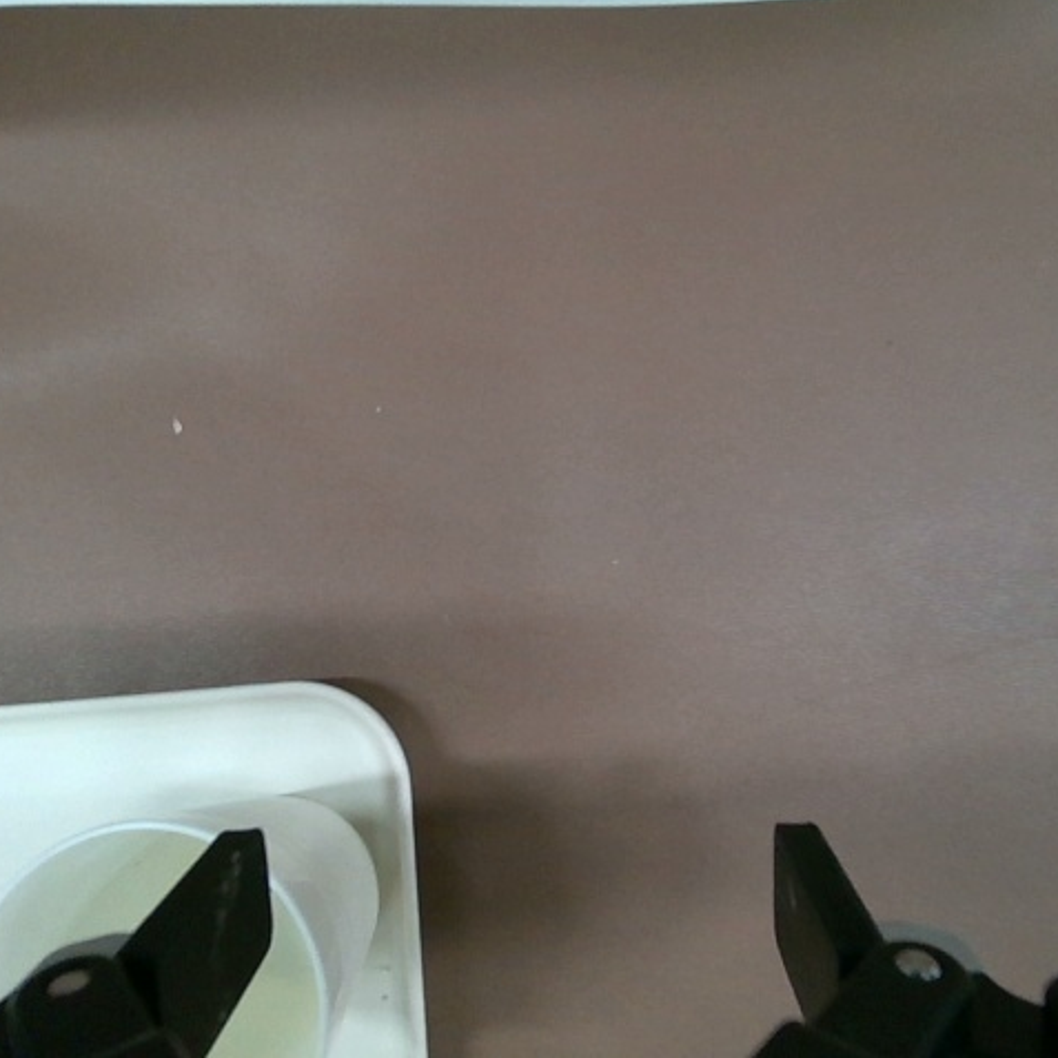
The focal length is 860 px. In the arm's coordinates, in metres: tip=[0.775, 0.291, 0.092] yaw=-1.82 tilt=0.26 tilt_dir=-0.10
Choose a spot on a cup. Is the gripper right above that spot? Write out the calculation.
Cup: at (92, 886)
Spot straight below the gripper: (552, 774)
Error right in the picture ≈ -0.112 m
Error up in the picture ≈ -0.020 m
Picture right, in the arm's axes = (cos(yaw), sin(yaw)) = (cos(-1.82), sin(-1.82)) = (-0.247, -0.969)
Picture up, in the arm's axes = (-sin(yaw), cos(yaw)) = (0.969, -0.247)
Move = error right × picture right + error up × picture up = -0.112 × (-0.247, -0.969) + (-0.020) × (0.969, -0.247) = (0.008, 0.113) m
Target = tip + move = (0.775, 0.291) + (0.008, 0.113) = (0.783, 0.404) m
Distance to move = √(0.008² + 0.113²) = 0.113 m
Lined up (within 0.02 m)? 0.113 ≥ 0.02, so no
